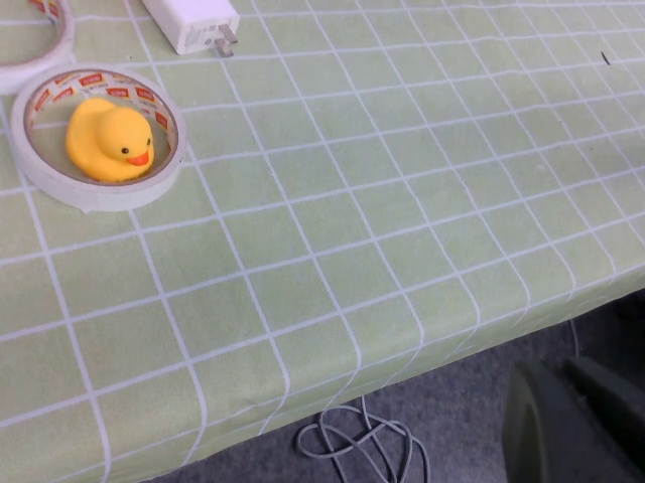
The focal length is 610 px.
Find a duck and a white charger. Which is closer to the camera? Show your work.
Duck: pixel (108, 138), depth ≈ 32.2 cm
White charger: pixel (196, 25), depth ≈ 39.6 cm
Depths: 32.2 < 39.6
Answer: duck
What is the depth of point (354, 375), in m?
0.362
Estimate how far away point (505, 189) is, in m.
0.465
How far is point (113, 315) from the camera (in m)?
0.310
